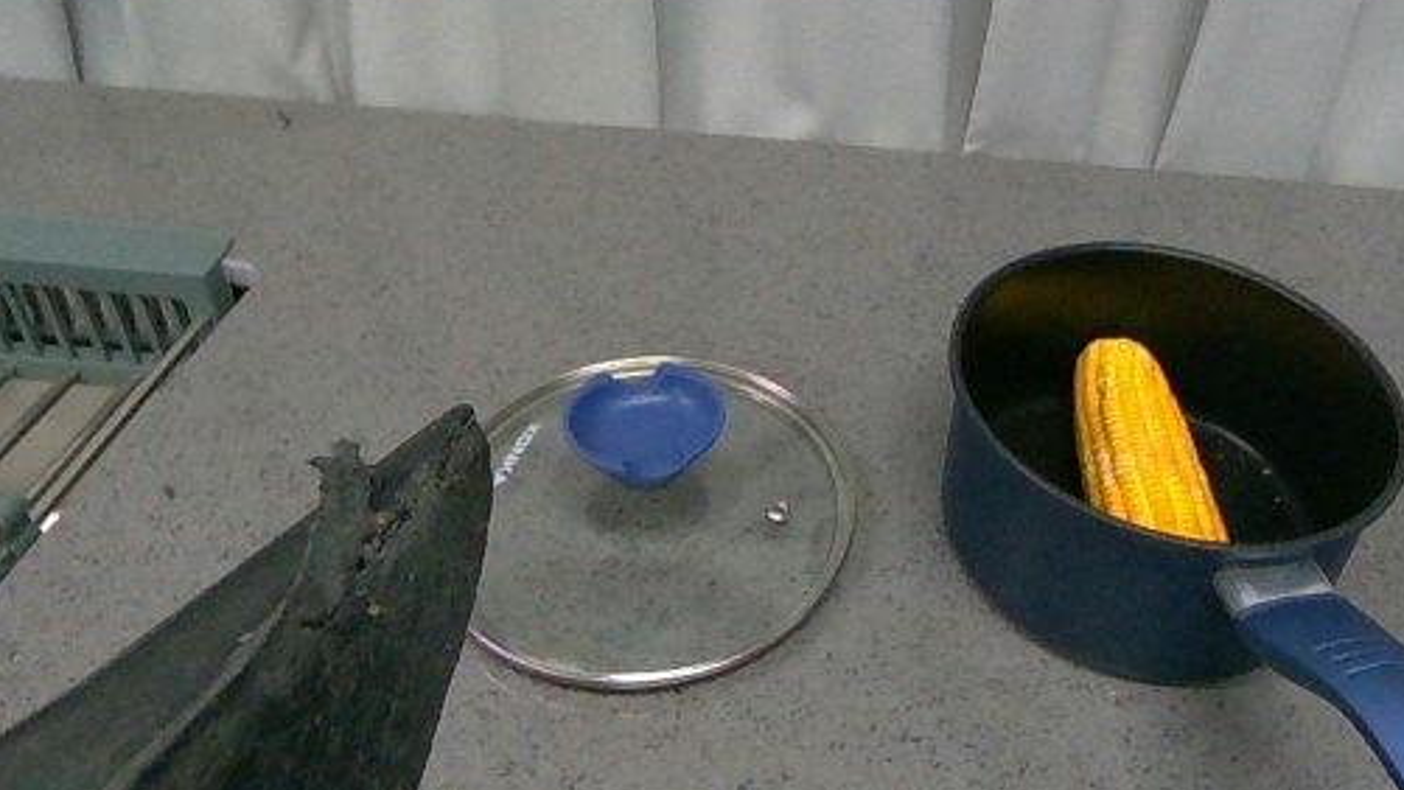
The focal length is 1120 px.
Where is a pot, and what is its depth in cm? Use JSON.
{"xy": [1298, 416], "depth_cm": 47.3}
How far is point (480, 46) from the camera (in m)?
0.71
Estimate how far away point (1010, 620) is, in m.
0.43
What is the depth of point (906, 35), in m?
0.68
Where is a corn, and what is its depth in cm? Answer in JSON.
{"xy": [1136, 449], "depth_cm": 42.6}
